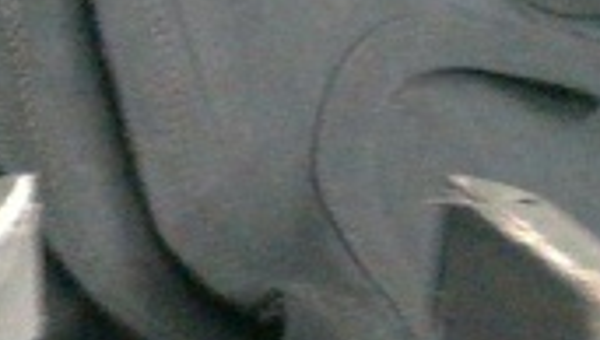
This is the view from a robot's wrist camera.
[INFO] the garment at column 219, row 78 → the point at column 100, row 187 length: 3.9 cm
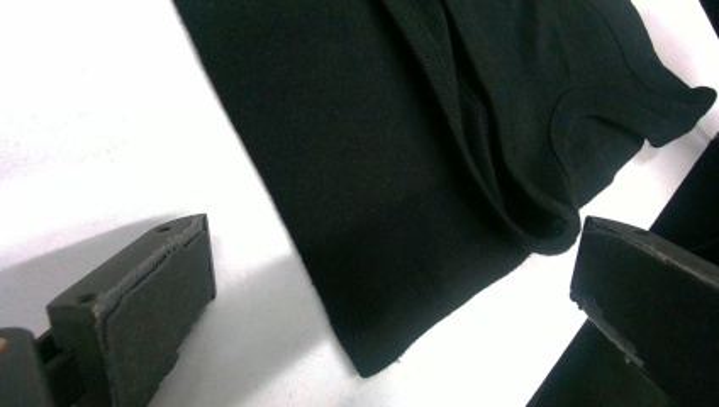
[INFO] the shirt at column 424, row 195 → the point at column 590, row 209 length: 12.6 cm
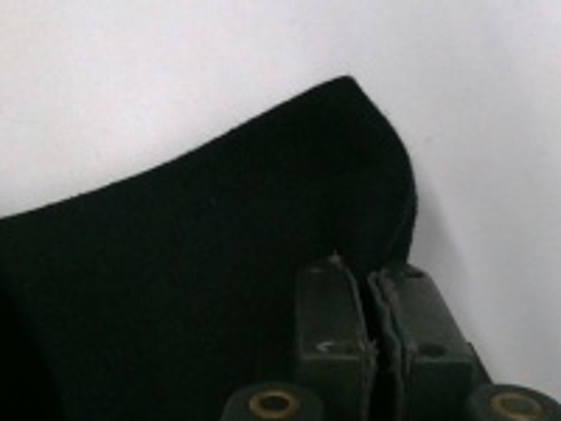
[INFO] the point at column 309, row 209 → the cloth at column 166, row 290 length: 2.8 cm
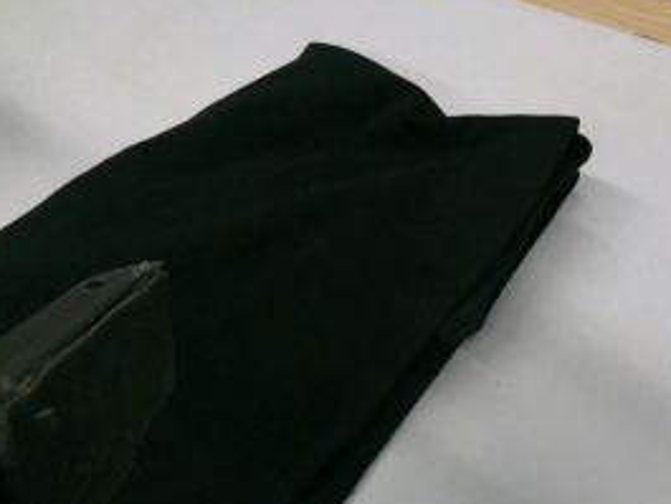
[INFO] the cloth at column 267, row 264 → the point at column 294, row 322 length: 2.9 cm
